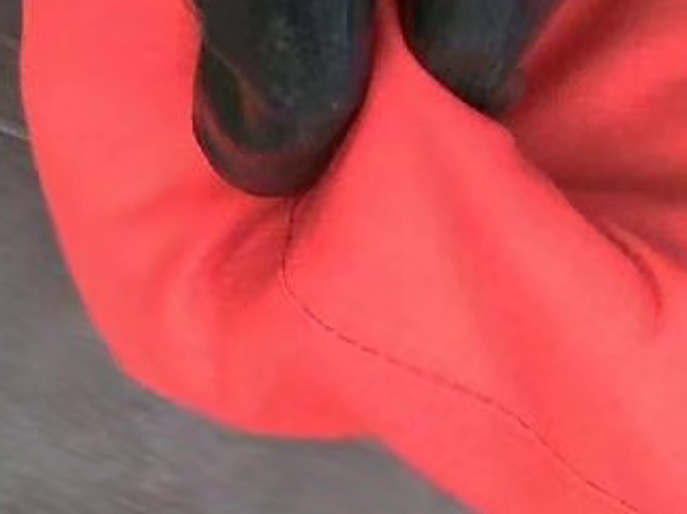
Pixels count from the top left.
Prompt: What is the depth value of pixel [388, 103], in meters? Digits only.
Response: 0.073

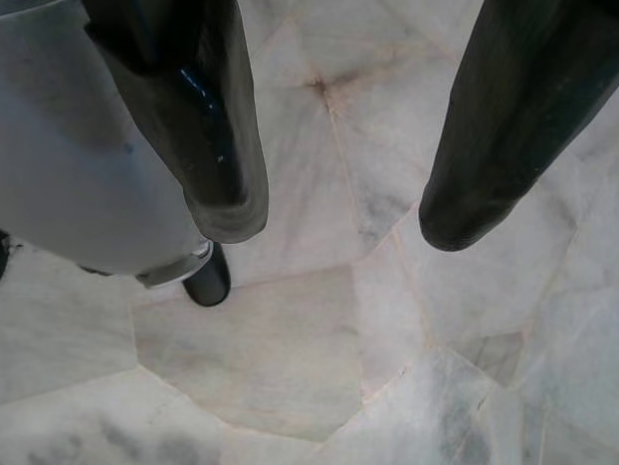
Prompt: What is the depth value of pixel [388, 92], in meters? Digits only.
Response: 0.685

